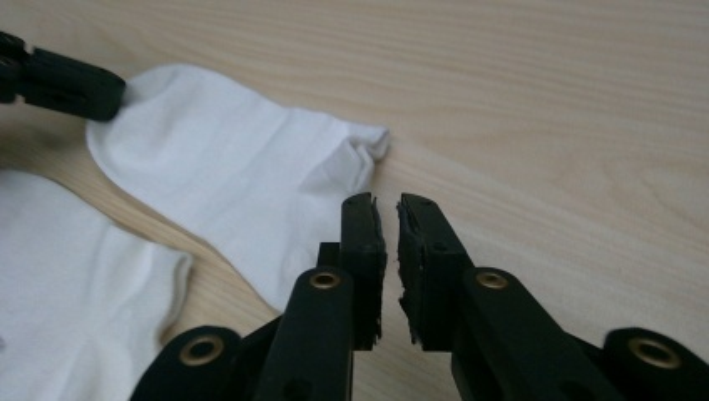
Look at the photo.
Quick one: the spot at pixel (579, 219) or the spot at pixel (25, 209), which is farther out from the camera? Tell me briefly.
The spot at pixel (25, 209), I'd say.
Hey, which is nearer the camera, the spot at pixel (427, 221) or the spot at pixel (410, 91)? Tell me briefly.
Going with the spot at pixel (427, 221).
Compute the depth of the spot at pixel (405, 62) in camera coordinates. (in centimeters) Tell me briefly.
20.1 cm or so.
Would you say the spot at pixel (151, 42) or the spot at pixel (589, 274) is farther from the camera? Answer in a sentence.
The spot at pixel (151, 42) is the more distant one.
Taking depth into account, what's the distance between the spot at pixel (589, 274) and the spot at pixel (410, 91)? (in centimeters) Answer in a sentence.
I get 11.7 cm.
